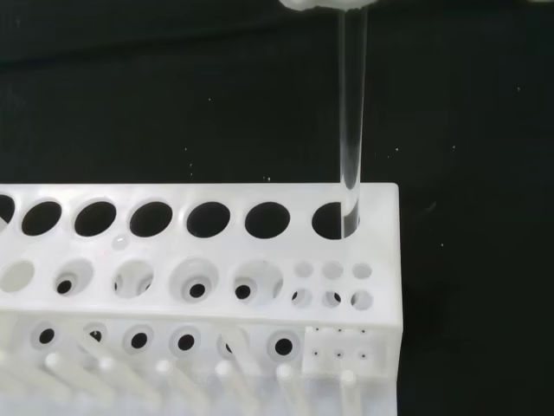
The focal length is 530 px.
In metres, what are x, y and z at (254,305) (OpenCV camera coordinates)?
(-0.010, 0.041, 0.225)

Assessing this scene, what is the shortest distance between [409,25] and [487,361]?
0.925 feet

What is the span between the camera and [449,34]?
43.1 centimetres

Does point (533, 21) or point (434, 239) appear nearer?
point (434, 239)

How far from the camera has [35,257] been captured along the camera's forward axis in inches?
10.00

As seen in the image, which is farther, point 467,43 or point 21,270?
point 467,43

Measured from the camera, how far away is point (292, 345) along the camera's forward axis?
0.305 metres

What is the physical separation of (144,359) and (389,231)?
167 millimetres

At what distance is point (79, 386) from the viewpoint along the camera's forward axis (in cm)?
28.0

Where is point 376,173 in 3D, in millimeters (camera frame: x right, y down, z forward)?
(67, -24, 366)

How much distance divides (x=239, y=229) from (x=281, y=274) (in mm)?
31

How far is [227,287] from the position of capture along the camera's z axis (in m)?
0.232

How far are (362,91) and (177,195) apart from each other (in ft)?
0.669

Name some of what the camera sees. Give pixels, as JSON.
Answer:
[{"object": "clear glass rod", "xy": [353, 113]}]

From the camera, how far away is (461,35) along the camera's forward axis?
16.89 inches

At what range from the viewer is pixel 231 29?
1.543 feet

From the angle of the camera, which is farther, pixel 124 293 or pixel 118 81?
pixel 118 81

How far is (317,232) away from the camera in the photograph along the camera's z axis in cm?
25.5
